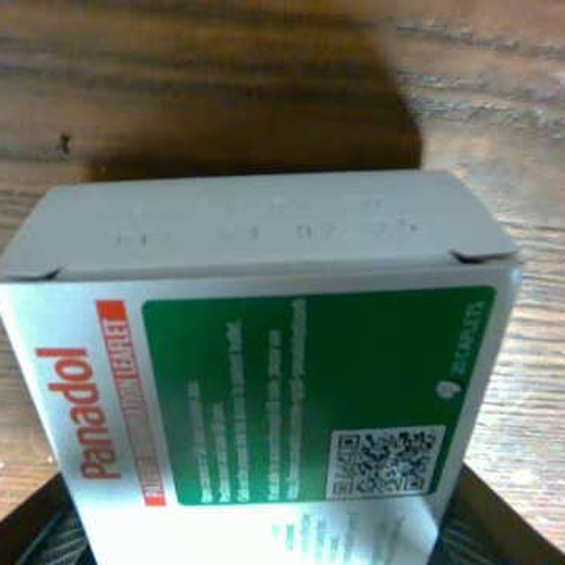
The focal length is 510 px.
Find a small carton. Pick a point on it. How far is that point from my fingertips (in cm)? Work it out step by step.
Where the fingertips would meet: at (240, 467), depth ≈ 9.5 cm
Small carton: at (255, 319), depth ≈ 5.2 cm
Ahead = object depth - fingertip depth = 5.2 - 9.5 = -4.3 cm
Right of the fingertips ≈ 0.2 cm
Down from the fingertips ≈ -3.1 cm
Straight-line distance = √(ahead² + right² + down²) = √((-4.3)² + 0.2² + (-3.1)²) = 5.3 cm
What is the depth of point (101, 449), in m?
0.062
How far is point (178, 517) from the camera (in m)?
0.069
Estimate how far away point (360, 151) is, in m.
0.069
